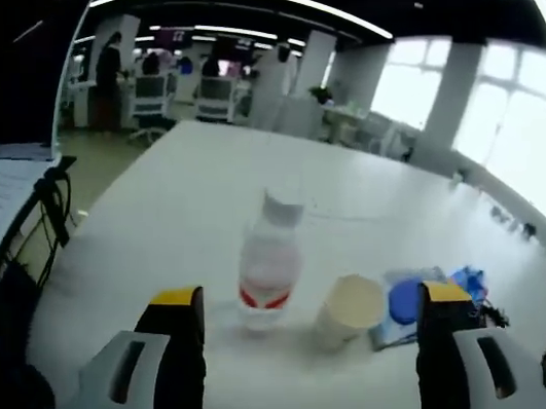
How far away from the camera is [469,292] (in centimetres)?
29.5

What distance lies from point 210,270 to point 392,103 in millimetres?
4192

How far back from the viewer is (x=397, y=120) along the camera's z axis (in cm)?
314.7

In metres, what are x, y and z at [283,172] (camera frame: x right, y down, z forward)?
(0.029, -0.092, 0.621)

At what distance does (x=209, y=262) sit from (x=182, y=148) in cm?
44.9

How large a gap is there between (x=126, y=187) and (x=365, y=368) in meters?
0.534

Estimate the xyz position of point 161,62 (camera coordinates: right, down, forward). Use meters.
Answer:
(-1.752, -2.044, 2.436)

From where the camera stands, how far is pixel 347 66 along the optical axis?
485.0 cm

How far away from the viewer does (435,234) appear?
0.490 m

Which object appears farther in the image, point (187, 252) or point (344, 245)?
point (344, 245)

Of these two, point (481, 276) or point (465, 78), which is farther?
point (465, 78)

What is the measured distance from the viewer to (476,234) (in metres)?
0.537

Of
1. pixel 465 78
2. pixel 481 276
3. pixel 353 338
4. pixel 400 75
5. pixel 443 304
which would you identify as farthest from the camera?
pixel 400 75

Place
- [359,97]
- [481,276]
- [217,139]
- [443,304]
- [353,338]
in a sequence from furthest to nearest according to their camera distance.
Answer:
1. [359,97]
2. [217,139]
3. [481,276]
4. [353,338]
5. [443,304]

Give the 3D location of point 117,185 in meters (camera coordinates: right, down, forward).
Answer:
(-0.354, -0.037, 0.400)

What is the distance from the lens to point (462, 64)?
5.368 ft

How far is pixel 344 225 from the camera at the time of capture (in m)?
0.454

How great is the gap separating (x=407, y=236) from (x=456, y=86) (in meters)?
3.020

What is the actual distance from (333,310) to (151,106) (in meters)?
2.774

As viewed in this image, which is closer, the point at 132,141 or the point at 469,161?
the point at 469,161

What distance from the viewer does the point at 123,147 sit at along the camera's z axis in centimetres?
223.6

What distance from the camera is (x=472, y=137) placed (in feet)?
5.657
